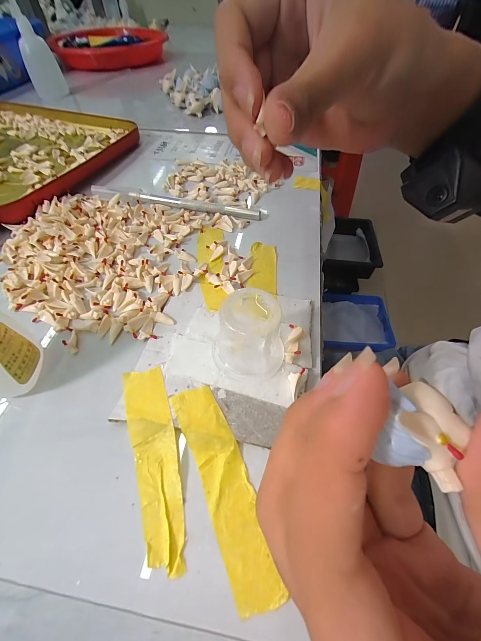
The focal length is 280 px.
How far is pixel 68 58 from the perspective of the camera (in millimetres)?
488

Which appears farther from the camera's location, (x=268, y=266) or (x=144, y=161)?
(x=144, y=161)

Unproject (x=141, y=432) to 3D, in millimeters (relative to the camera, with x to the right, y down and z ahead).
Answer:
(-46, 52, 129)

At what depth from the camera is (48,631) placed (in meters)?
0.09

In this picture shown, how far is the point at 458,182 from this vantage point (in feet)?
0.51

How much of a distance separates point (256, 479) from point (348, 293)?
3.597 feet

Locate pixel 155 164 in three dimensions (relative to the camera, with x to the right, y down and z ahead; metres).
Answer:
(-0.091, -0.166, 0.294)

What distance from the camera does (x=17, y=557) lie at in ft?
0.34

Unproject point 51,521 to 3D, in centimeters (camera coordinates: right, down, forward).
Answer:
(-7.6, 8.0, 11.1)

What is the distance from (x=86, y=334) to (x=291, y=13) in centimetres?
18.5

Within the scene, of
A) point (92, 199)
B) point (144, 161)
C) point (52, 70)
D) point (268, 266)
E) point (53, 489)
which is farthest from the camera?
point (52, 70)

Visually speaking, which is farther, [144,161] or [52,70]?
[52,70]

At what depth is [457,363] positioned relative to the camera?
0.29 metres

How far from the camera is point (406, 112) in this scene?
0.465ft

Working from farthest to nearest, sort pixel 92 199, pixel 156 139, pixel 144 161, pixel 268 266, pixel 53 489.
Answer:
pixel 156 139 > pixel 144 161 > pixel 92 199 > pixel 268 266 > pixel 53 489

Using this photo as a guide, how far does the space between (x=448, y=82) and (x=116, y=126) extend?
1.090ft

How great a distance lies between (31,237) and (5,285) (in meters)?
0.04

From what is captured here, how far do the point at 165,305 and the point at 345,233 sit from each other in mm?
1255

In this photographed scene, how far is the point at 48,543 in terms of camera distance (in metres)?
0.11

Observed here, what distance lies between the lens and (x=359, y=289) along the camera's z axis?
110.8 centimetres

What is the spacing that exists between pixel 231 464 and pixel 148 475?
36mm

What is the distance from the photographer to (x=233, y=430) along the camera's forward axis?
0.13 metres
